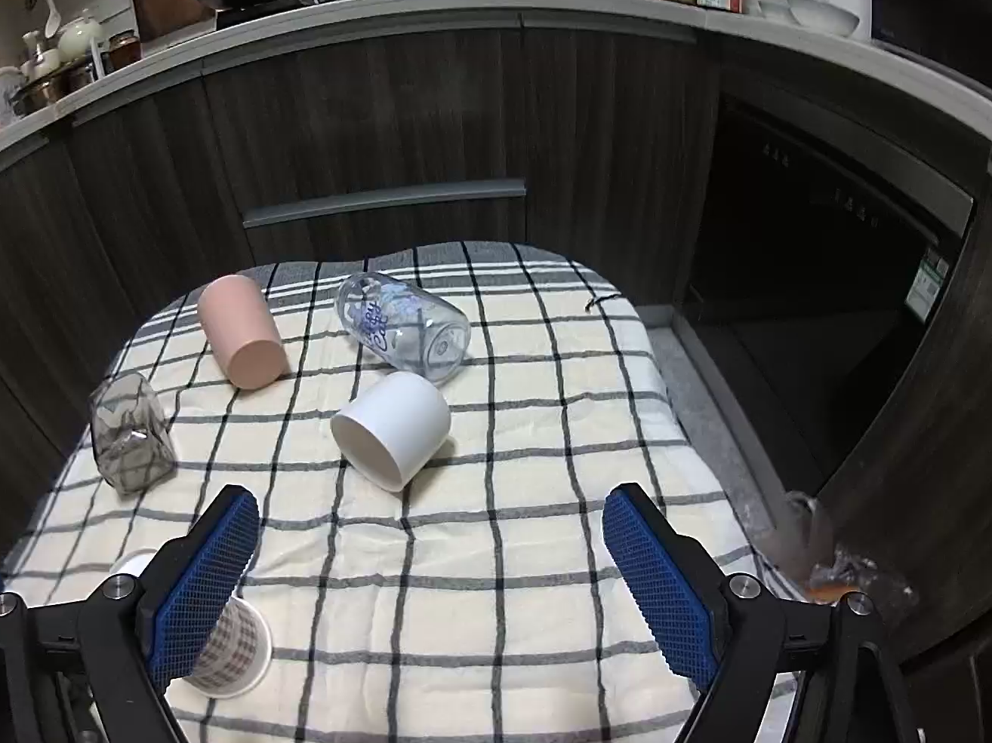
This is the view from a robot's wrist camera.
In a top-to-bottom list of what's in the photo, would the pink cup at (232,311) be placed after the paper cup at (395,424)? no
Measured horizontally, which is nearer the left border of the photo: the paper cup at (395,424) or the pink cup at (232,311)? the pink cup
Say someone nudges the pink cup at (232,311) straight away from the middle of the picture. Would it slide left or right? left
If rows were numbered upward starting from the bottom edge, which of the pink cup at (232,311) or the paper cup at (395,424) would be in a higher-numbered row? the pink cup
